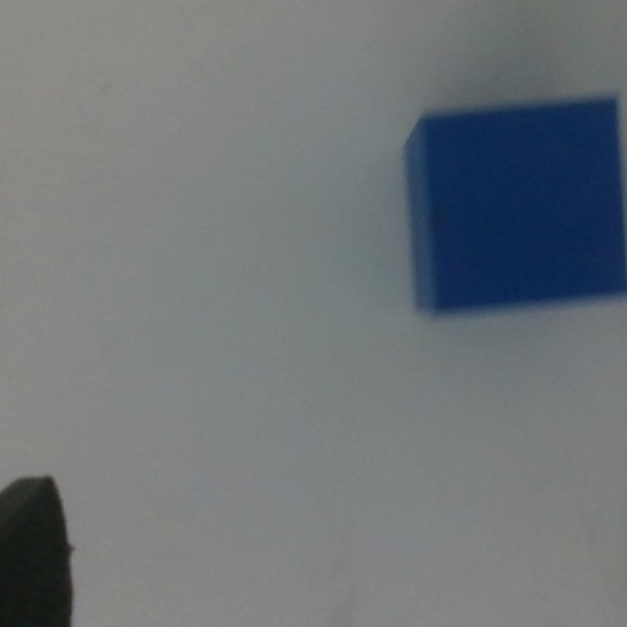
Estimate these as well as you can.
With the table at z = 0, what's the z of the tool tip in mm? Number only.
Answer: 162
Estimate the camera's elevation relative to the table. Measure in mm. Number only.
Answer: 281
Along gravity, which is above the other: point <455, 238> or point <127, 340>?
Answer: point <455, 238>
